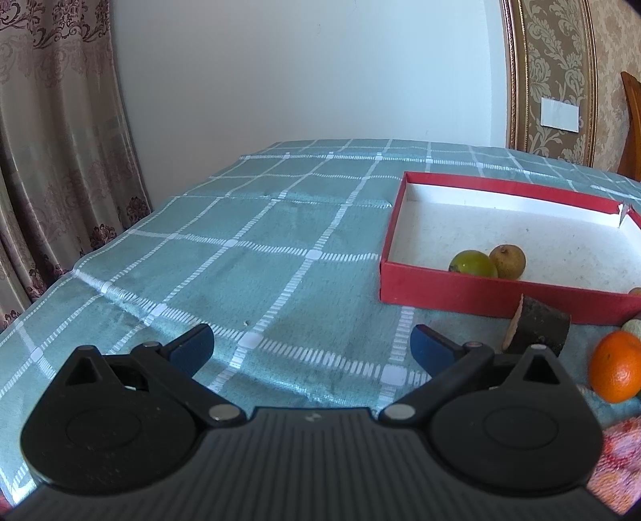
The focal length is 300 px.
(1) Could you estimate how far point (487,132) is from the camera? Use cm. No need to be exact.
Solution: 76 cm.
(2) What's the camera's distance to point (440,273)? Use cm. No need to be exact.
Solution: 17 cm.
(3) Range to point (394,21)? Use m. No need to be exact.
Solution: 0.63 m.
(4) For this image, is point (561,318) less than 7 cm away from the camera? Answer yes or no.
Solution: No.
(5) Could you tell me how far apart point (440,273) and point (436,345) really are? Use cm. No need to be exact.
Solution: 7 cm.
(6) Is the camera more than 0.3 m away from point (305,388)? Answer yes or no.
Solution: No.
